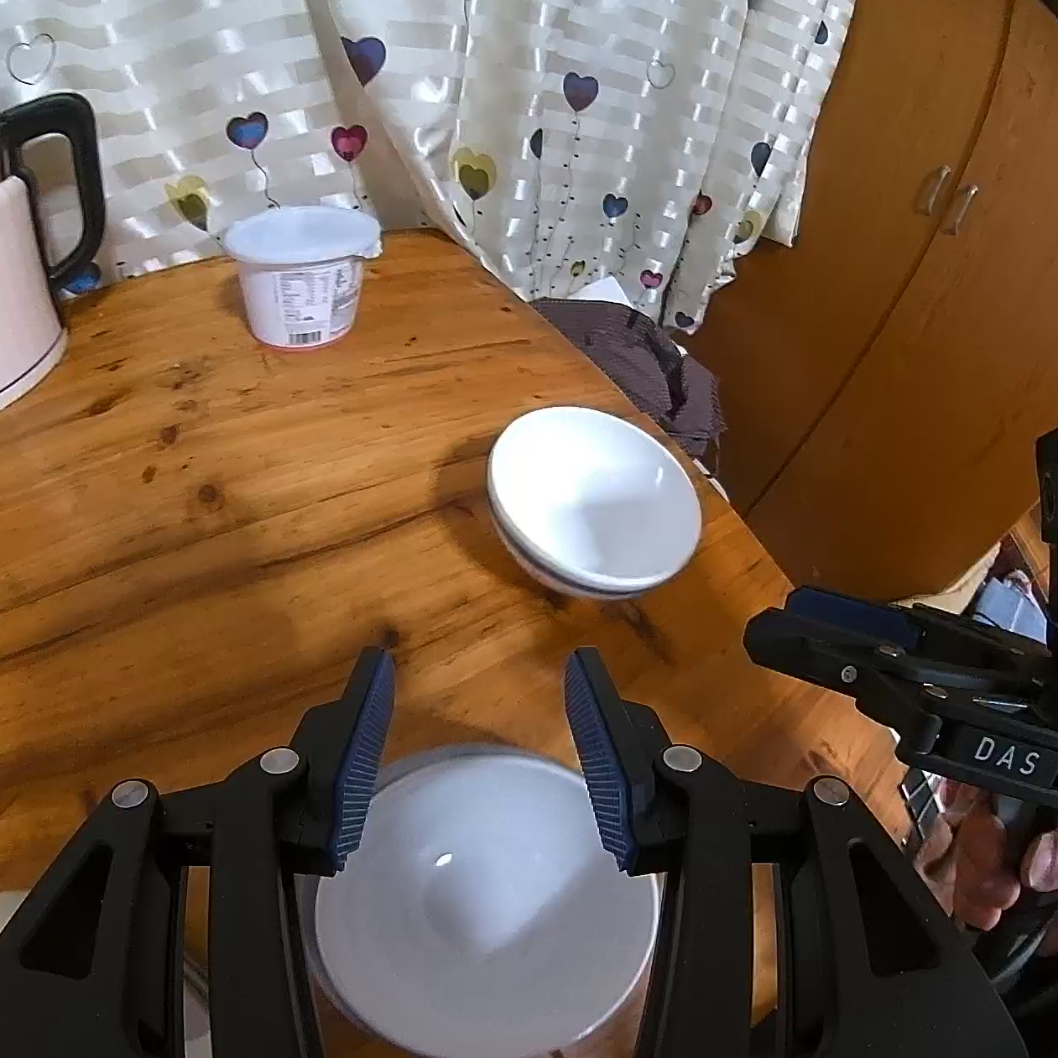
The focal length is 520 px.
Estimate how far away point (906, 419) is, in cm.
62.5
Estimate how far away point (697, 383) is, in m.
0.714
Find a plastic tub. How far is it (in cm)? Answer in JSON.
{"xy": [299, 257], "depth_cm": 29.4}
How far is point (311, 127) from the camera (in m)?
0.426
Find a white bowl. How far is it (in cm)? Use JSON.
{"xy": [587, 492], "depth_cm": 28.6}
